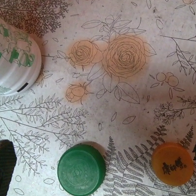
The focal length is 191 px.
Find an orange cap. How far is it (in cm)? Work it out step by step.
Location: (172, 164)
Opposite edges: (154, 173), (190, 155)
Apparent size = √((190 − 154)² + (173 − 155)²) = 40 px
Physical size ≈ 2.9 cm
Depth = focal length × physical size / apparent size = 191 × 2.9 / 40 = 13.8 cm
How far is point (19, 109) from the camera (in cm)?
19.0
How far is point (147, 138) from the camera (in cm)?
15.7
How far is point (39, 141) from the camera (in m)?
0.179
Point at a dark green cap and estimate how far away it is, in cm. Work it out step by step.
Location: (81, 169)
Opposite edges: (61, 186), (101, 154)
Apparent size = √((101 − 61)² + (186 − 154)²) = 51 px
Physical size ≈ 4.1 cm
Depth = focal length × physical size / apparent size = 191 × 4.1 / 51 = 15.4 cm
